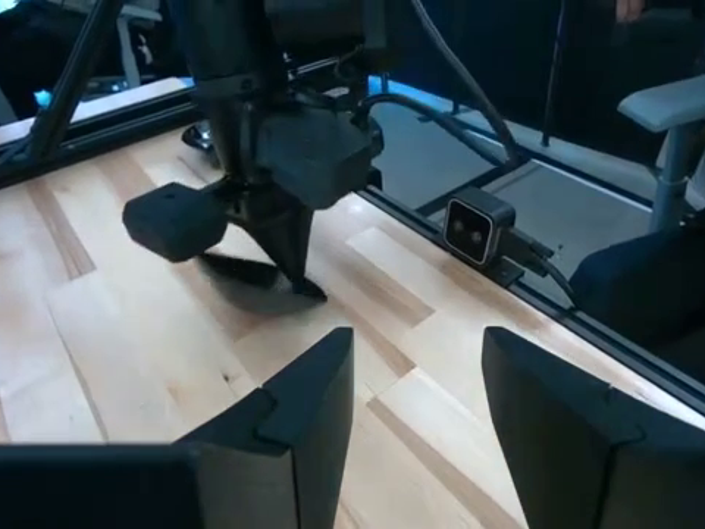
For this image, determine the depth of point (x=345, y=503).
24.4 cm
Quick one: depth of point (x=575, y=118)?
197.5 cm
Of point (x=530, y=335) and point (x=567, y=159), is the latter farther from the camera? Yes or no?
Yes
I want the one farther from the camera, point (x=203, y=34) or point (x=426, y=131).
Point (x=426, y=131)
